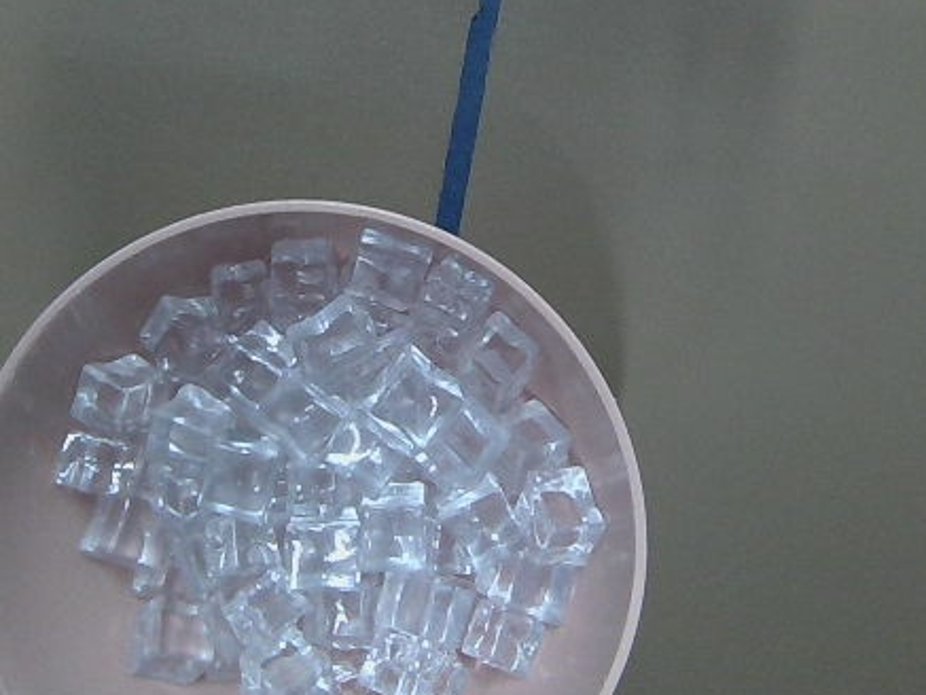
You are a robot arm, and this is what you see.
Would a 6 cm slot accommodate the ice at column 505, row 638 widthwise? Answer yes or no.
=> Yes
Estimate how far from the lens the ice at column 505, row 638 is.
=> The camera is 33.1 cm from the ice at column 505, row 638.
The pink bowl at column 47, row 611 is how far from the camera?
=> Looks like 31.9 cm.
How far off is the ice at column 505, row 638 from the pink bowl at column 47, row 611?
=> The distance is about 15.1 cm.
